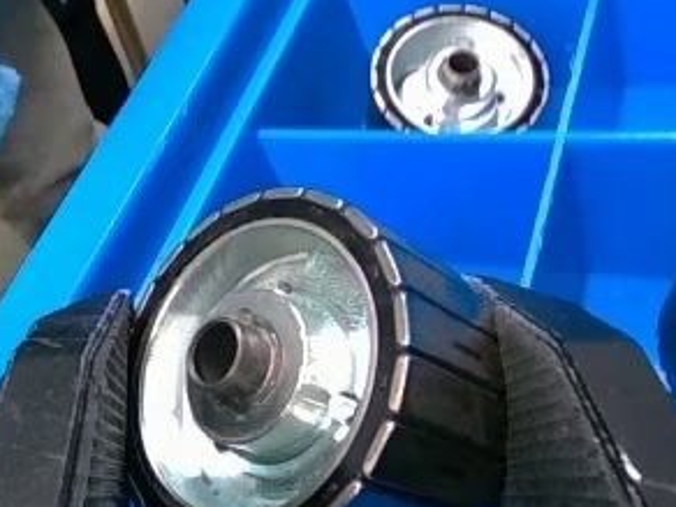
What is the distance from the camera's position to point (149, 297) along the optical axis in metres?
0.094

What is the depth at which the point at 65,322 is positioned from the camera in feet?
0.282

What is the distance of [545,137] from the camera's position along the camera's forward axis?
0.509 ft

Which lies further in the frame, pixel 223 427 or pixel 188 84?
pixel 188 84

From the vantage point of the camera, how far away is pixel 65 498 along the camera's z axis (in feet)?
0.212

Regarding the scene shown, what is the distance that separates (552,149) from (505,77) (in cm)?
3.2

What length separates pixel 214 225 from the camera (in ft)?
0.308

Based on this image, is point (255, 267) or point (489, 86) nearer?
point (255, 267)

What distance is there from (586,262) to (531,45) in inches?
1.84

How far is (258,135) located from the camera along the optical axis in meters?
0.172

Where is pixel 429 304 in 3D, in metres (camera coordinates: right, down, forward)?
(0.008, 0.004, 0.082)

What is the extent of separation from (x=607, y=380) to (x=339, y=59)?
131 millimetres

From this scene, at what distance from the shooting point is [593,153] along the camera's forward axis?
15.4 cm

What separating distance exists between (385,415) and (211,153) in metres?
0.099

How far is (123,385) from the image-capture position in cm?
8.6

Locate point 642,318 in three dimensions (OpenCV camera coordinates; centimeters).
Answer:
(5.0, 1.1, 16.3)

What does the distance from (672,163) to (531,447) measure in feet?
0.270

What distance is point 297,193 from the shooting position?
9.0 centimetres

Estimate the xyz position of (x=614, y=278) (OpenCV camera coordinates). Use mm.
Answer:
(47, 4, 166)
